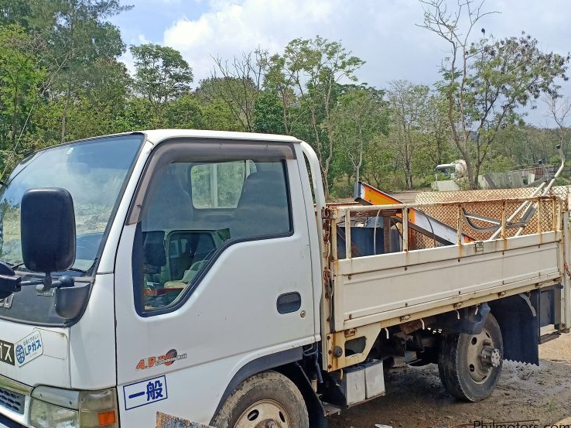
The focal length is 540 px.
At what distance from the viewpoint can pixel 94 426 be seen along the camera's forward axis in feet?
7.98

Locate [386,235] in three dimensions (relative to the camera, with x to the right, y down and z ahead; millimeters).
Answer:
(926, 198, 4965)

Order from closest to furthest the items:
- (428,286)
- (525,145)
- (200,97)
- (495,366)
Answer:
(428,286)
(495,366)
(200,97)
(525,145)

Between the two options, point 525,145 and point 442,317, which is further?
point 525,145

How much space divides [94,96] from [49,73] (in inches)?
87.0

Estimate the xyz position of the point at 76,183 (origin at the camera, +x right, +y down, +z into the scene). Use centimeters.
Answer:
(-116, -17, 301)

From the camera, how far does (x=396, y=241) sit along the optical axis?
16.5ft

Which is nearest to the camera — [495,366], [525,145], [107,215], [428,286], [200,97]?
[107,215]

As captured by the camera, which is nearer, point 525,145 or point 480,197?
point 480,197

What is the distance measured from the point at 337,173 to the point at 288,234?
1030 inches

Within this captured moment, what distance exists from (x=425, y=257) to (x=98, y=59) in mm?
27480

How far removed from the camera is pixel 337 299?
11.3ft

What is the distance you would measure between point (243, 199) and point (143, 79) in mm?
27426

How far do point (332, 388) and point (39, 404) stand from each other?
189 centimetres

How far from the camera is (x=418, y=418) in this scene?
16.2 ft

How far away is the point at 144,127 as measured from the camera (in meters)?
25.8

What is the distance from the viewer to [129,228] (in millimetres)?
2597

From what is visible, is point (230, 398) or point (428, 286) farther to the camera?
point (428, 286)

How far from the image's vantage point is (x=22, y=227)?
7.27 ft

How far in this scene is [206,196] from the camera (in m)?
3.21

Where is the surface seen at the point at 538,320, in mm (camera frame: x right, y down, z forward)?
(2558, 1081, 5491)

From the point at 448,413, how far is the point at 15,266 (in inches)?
156

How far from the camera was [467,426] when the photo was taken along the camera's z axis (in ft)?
15.5
